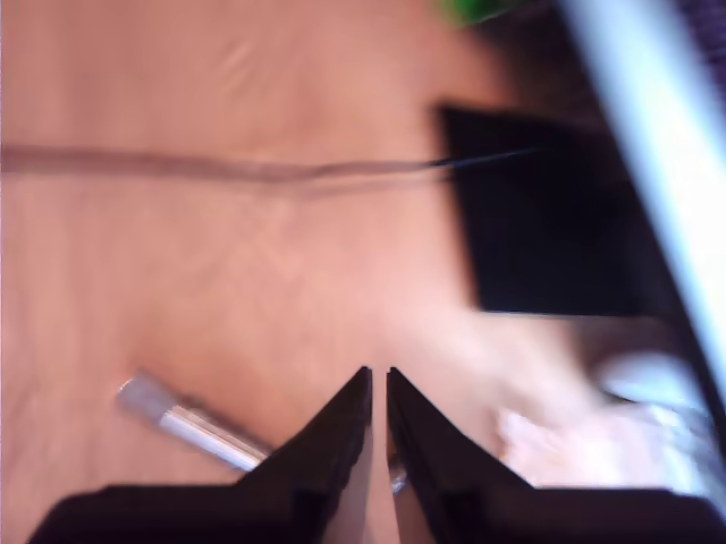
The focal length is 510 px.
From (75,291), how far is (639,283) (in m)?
0.434

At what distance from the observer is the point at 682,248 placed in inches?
10.65

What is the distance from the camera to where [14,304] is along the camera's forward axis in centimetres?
24.8

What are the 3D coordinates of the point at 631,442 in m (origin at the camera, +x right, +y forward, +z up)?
(0.159, 0.316, -0.104)

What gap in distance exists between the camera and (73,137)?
295 millimetres

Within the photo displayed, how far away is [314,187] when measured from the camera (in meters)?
0.356

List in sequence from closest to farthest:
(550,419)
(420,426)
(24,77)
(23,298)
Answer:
(420,426), (23,298), (24,77), (550,419)

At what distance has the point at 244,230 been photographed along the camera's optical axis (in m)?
0.318

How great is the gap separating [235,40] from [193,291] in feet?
0.678

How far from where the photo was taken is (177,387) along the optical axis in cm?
26.4

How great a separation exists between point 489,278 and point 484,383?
0.265 feet

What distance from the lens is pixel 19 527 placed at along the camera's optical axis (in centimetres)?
21.5

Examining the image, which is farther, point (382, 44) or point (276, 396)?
point (382, 44)

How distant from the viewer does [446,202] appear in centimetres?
40.4

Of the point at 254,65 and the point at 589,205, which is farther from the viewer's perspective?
the point at 589,205

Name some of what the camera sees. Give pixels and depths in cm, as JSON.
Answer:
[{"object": "laser pointer", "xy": [187, 426], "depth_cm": 25.5}]

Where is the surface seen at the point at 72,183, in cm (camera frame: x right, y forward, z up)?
(-16.3, 28.4, 4.9)

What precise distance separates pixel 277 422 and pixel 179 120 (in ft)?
0.653
